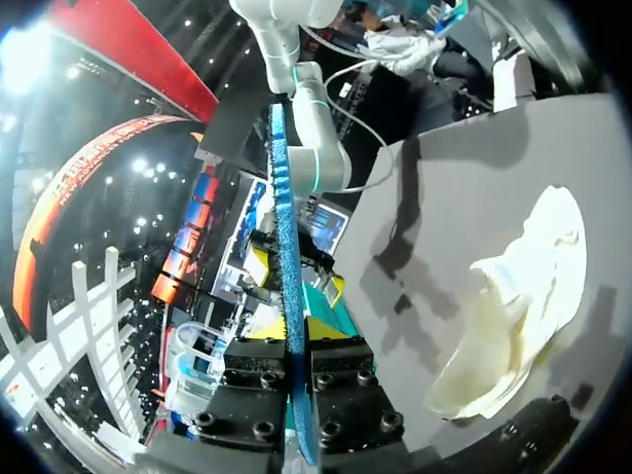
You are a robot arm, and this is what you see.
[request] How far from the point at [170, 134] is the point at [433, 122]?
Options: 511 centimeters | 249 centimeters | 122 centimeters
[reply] 511 centimeters
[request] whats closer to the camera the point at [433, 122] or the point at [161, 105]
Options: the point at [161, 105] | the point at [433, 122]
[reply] the point at [433, 122]
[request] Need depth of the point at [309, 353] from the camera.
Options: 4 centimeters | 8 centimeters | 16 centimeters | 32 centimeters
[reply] 8 centimeters
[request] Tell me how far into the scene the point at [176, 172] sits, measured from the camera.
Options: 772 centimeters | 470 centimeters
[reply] 470 centimeters
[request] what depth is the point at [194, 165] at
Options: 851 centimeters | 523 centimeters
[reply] 523 centimeters
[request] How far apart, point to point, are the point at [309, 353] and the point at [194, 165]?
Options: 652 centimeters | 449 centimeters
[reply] 652 centimeters
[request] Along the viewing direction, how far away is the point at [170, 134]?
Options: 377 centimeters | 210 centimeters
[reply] 377 centimeters
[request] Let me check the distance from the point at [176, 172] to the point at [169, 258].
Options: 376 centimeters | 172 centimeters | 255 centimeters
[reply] 255 centimeters
